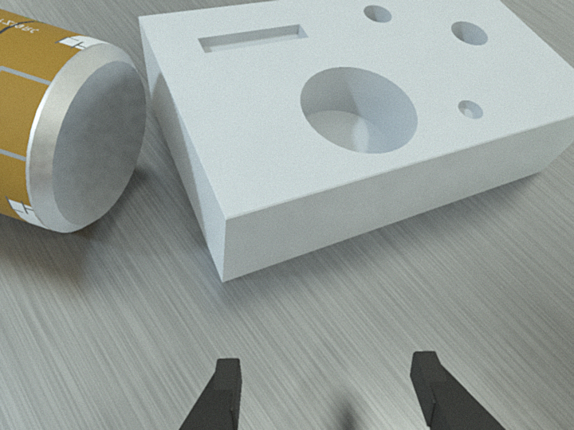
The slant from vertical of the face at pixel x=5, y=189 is 16 degrees.
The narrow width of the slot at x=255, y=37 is 1cm.
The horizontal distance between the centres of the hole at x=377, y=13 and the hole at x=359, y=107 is 6cm.
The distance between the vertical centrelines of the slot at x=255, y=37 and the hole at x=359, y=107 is 5cm.
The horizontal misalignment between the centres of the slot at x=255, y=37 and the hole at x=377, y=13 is 6cm.
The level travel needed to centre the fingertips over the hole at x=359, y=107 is 9cm.
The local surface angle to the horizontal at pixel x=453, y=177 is 90 degrees.
